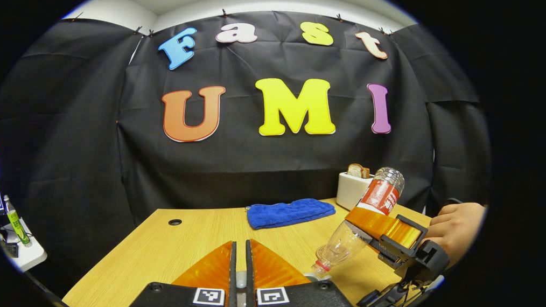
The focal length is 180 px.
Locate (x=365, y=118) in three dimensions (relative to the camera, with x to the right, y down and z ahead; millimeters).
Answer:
(460, -200, 743)

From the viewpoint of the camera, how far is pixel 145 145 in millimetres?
606

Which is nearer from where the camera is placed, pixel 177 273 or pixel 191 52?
pixel 177 273

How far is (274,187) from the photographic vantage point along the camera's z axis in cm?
69.5

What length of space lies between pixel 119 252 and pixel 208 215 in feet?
1.25

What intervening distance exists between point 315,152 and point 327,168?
0.10 meters

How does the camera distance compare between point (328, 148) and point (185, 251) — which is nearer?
point (185, 251)

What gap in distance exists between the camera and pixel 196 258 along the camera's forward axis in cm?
30.9

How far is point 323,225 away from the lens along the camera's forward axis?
1.698 feet

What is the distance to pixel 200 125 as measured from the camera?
0.67 m

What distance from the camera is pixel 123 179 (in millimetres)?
551

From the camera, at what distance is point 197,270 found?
77 mm

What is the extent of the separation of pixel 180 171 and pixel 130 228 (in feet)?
1.40

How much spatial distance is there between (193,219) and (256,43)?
97.3 centimetres

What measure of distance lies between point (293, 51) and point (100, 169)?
109.3 cm

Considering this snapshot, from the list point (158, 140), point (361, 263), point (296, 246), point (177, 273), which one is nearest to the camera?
point (177, 273)

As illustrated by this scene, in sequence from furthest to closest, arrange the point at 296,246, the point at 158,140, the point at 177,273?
1. the point at 158,140
2. the point at 296,246
3. the point at 177,273

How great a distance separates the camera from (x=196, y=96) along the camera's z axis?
2.236 feet

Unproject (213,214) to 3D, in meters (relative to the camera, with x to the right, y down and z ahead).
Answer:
(-0.225, 0.265, 0.596)

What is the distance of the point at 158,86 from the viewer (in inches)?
25.71

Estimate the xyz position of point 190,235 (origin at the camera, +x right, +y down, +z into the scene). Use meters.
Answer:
(-0.240, 0.278, 0.420)

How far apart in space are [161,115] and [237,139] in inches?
15.06

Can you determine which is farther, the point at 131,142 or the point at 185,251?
the point at 131,142
